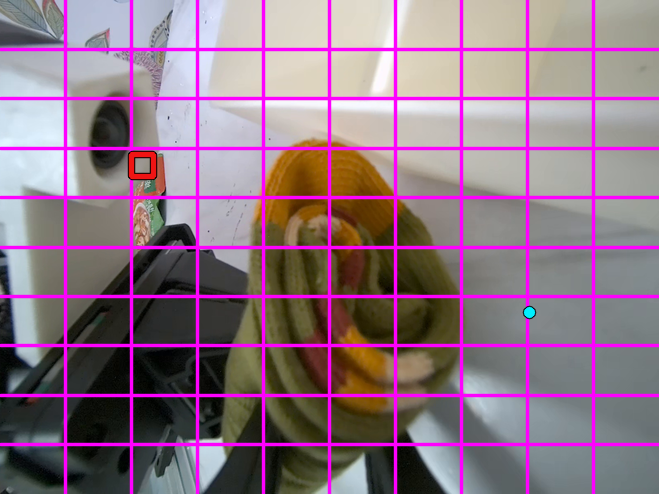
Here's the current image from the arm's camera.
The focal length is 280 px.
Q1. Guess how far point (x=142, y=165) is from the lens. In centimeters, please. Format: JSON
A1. {"answer_cm": 8.7}

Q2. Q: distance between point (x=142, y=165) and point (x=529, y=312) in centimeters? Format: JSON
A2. {"answer_cm": 12.7}

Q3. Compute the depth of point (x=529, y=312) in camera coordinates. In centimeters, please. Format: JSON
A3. {"answer_cm": 8.4}

